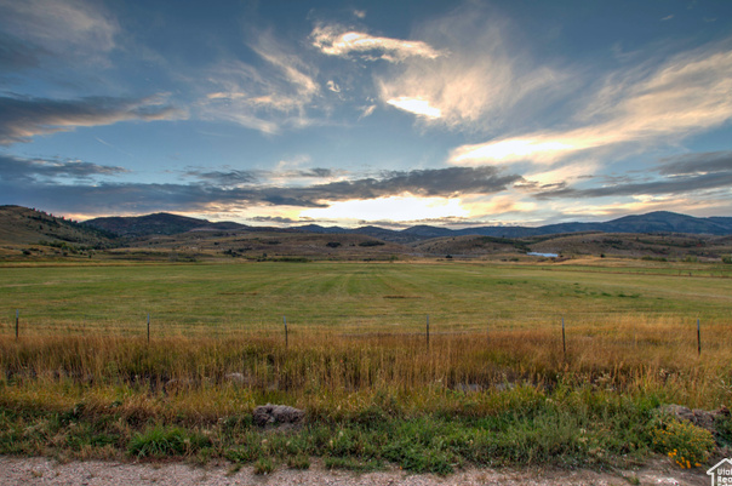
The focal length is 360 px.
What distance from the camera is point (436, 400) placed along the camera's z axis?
25.1ft

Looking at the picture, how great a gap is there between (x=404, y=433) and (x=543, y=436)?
2.28 meters

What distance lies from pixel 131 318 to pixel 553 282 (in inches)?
2005

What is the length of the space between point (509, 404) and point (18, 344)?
15.5 metres

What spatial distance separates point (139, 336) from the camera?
15.1 meters

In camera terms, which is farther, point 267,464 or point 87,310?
point 87,310

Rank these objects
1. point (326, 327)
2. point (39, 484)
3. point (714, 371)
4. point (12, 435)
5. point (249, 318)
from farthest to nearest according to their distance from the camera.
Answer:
point (249, 318) > point (326, 327) > point (714, 371) > point (12, 435) > point (39, 484)

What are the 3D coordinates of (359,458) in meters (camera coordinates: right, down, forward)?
(-0.11, 3.37, 5.47)

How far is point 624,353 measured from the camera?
11.8 metres

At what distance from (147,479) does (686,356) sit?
47.5 feet

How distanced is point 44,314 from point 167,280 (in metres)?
31.4

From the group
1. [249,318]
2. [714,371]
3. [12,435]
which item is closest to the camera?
[12,435]

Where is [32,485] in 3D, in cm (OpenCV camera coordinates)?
(-439, 320, 463)

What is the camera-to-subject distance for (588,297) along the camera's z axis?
3628 cm

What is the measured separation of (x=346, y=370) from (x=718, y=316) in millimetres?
27040

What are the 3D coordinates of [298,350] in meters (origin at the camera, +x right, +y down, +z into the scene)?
(-2.30, 3.71, 12.07)

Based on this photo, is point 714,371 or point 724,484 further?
point 714,371

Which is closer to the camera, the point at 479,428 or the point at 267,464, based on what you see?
the point at 267,464

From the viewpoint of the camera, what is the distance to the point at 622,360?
432 inches

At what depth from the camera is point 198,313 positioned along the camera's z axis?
2569 centimetres

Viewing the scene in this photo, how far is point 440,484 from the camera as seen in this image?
4733 mm

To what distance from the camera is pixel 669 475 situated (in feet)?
16.6

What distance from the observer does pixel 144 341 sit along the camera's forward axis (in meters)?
13.2
